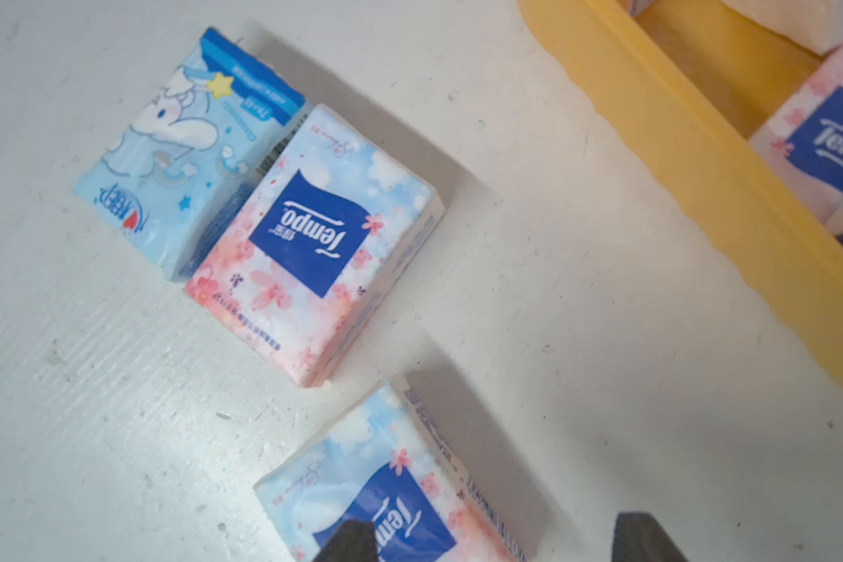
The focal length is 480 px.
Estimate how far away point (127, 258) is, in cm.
19.5
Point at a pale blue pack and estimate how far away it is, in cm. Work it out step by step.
Location: (167, 187)
Endpoints: (127, 236), (269, 68)
Apparent size = sqrt((269 - 127)^2 + (236 - 68)^2) = 220 px
Actual size: about 7.4 cm
Depth = focal length * actual size / apparent size = 480 * 7.4 / 220 = 16.1 cm
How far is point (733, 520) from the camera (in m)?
0.165
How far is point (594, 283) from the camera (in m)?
0.181
